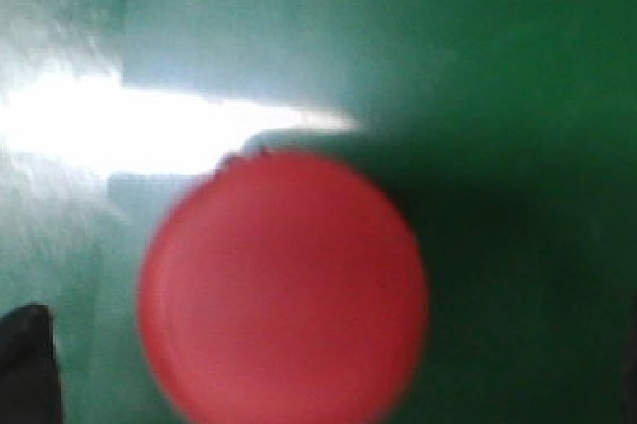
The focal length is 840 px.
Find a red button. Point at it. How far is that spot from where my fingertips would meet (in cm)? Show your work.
Where the fingertips would meet: at (360, 365), depth ≈ 11.7 cm
Red button: at (285, 290), depth ≈ 12.6 cm
Forward = object depth - fingertip depth = 12.6 - 11.7 = 0.9 cm
Right of the fingertips ≈ -1.1 cm
Down from the fingertips ≈ -0.9 cm
Distance = √(forward² + right² + down²) = √(0.9² + (-1.1)² + (-0.9)²) = 1.7 cm
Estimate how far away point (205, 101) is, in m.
0.186
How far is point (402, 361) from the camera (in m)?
0.128
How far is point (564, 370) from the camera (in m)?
0.184
